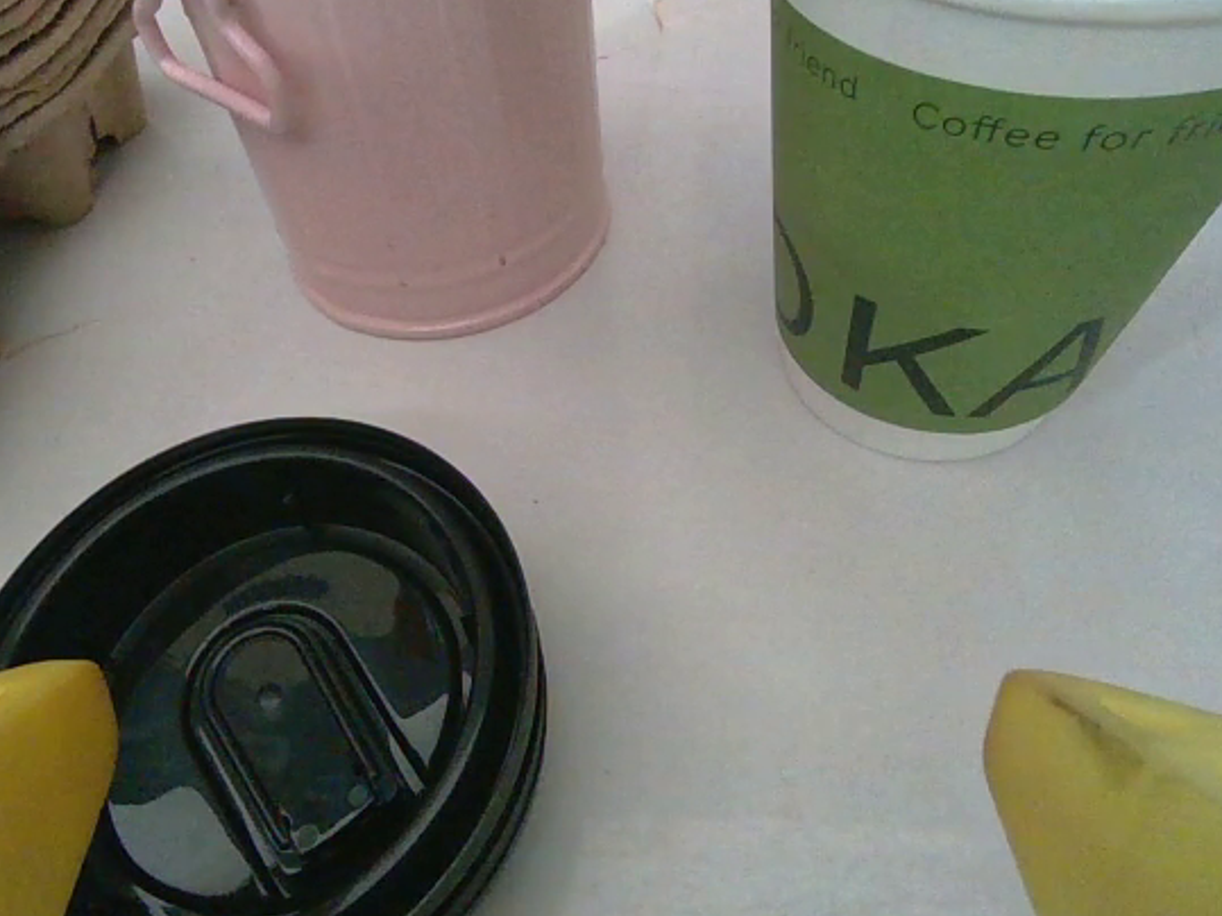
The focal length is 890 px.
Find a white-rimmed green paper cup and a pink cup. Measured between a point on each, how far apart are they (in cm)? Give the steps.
White-rimmed green paper cup: pixel (1010, 143), depth ≈ 11.9 cm
Pink cup: pixel (386, 1), depth ≈ 15.9 cm
Offset in the image plane ≈ 9.8 cm
Depth offset = 15.9 - 11.9 = 4.0 cm
Distance = √(offset in the image plane² + depth offset²) = √(9.8² + 4.0²) = 10.6 cm
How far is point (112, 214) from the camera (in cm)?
28.0
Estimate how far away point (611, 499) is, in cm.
19.2
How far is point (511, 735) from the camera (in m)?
0.123
